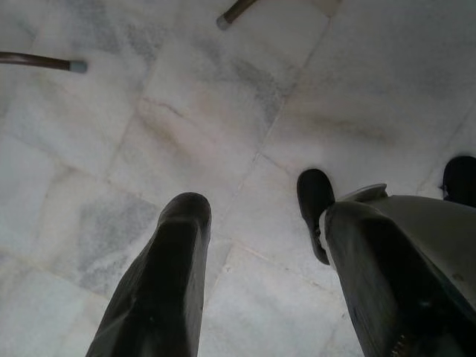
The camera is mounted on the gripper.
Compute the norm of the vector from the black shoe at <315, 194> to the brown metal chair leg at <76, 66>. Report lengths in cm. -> about 58.0 centimeters
